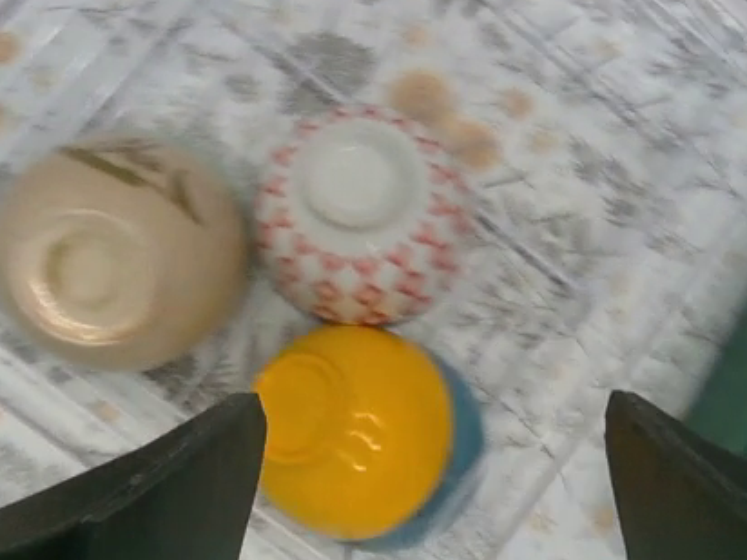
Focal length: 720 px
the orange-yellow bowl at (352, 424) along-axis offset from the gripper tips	8.9 cm.
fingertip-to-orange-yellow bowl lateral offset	Left: 3.9 cm.
